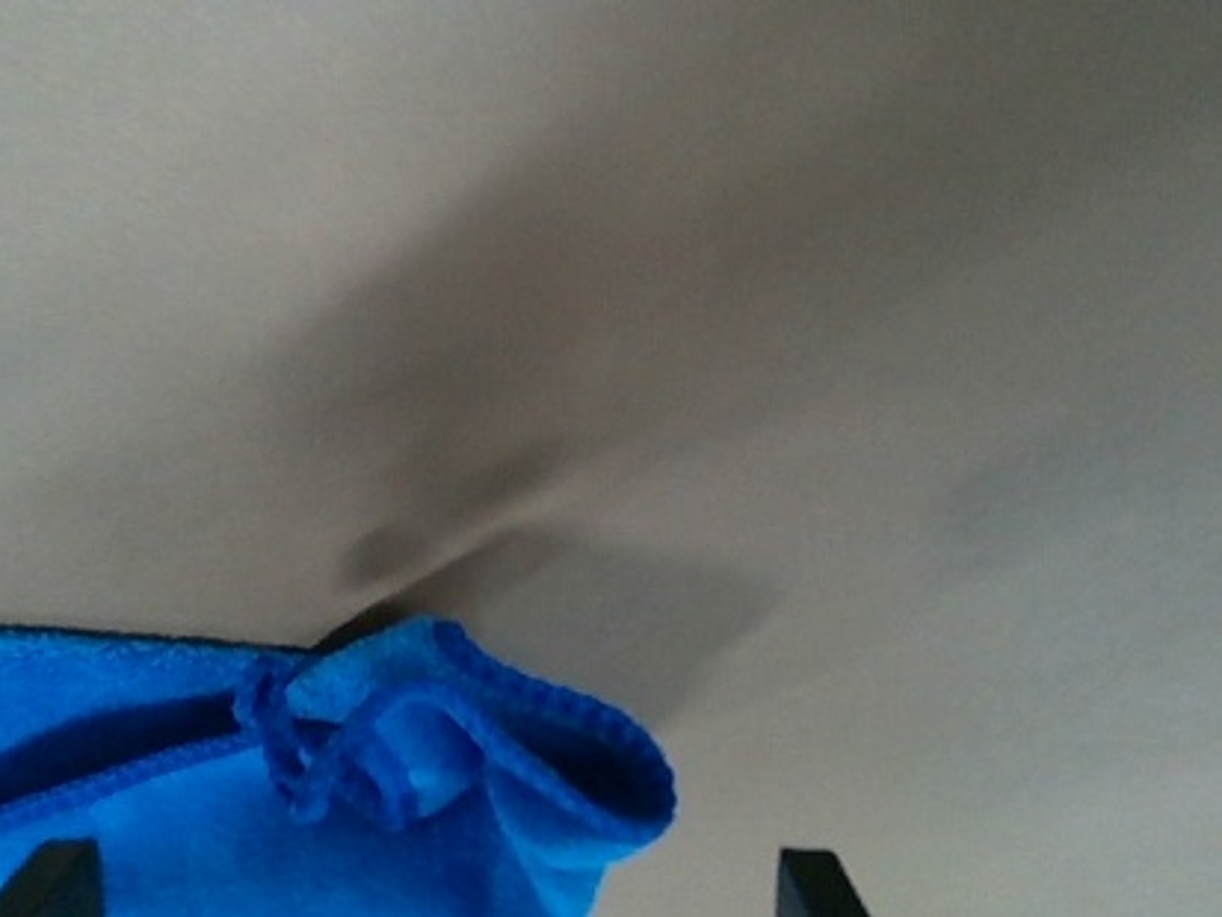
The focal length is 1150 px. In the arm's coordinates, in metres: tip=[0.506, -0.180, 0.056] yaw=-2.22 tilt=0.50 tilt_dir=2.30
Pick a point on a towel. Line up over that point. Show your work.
Towel: pixel (383, 811)
Spot straight below the gripper: (472, 735)
Gap right in the picture ≈ -0.017 m
Gap up in the picture ≈ -0.024 m
Picture right, in the arm's axes = (cos(yaw), sin(yaw)) = (cos(-2.22), sin(-2.22)) = (-0.605, -0.797)
Picture up, in the arm's axes = (-sin(yaw), cos(yaw)) = (0.797, -0.605)
Move = gap right × picture right + gap up × picture up = -0.017 × (-0.605, -0.797) + (-0.024) × (0.797, -0.605) = (-0.009, 0.028) m
Goal = tip + move = (0.506, -0.180) + (-0.009, 0.028) = (0.497, -0.152) m
Length of the move = √((-0.009)² + 0.028²) = 0.029 m
Already lined up (within 0.02 m)? 0.029 ≥ 0.02, so no
